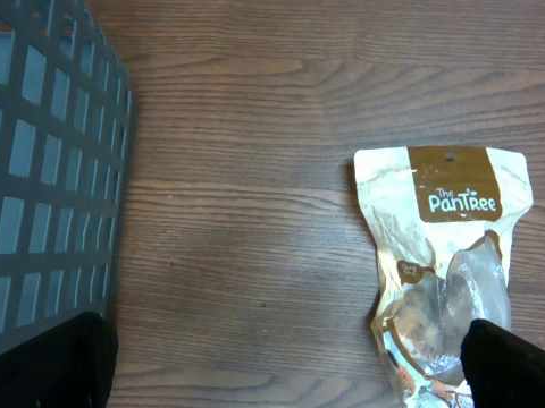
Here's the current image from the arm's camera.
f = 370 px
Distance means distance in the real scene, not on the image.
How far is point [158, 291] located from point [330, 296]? ~152 millimetres
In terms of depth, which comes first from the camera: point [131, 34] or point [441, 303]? point [441, 303]
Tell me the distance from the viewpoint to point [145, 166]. ~343 millimetres
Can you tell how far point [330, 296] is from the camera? ~318 millimetres
